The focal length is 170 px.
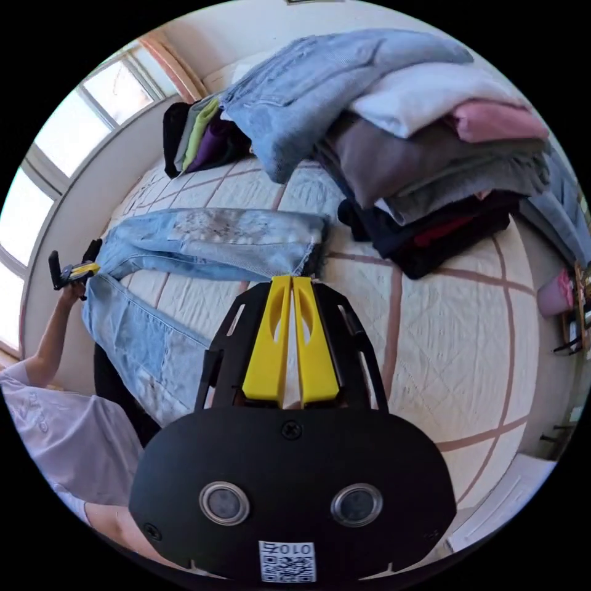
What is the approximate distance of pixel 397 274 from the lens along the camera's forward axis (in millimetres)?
172

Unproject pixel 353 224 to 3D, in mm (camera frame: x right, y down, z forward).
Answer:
(70, -94, 191)

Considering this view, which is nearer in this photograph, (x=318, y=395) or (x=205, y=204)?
(x=318, y=395)

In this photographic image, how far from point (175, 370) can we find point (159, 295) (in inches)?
5.74

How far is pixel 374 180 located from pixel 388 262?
0.364 ft

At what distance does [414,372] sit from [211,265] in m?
0.28

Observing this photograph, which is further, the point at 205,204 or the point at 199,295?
the point at 205,204

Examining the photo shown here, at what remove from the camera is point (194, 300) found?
9.05 inches

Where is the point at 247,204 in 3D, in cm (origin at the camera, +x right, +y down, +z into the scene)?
(-8.4, -17.0, 27.0)

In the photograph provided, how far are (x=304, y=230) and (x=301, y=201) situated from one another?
0.08 metres

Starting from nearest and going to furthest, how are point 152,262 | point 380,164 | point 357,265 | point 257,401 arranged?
point 257,401 < point 380,164 < point 357,265 < point 152,262

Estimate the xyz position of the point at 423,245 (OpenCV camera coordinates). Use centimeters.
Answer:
(12.5, -5.4, 13.6)

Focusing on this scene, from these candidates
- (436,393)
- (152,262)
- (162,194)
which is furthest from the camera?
(162,194)

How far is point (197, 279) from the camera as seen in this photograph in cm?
24.1

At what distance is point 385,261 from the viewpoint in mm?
181

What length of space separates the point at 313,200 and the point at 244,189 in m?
0.15

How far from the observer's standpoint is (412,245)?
0.467 ft

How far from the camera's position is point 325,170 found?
254mm

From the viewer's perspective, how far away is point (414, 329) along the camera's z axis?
150 mm

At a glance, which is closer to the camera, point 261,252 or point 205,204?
point 261,252

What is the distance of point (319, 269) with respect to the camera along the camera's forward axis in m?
0.20

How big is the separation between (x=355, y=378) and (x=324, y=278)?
0.14 metres

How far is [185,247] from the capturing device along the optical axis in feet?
0.72
